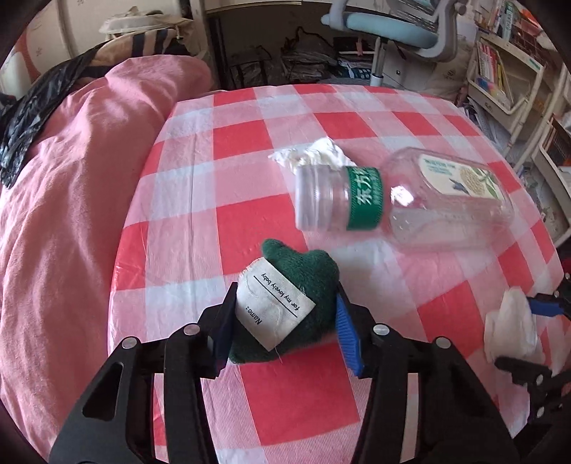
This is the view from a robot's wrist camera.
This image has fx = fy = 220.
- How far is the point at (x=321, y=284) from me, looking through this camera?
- It's roughly 0.10m from the lens.
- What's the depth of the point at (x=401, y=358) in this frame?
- Looks like 0.06m.
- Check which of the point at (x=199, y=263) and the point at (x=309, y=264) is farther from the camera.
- The point at (x=199, y=263), it's more distant.
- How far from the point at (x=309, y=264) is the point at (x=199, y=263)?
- They're about 0.07m apart.
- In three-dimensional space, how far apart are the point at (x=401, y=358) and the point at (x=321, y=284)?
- Roughly 0.05m.
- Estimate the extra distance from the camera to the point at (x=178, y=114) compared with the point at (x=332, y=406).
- The gap is 0.14m.
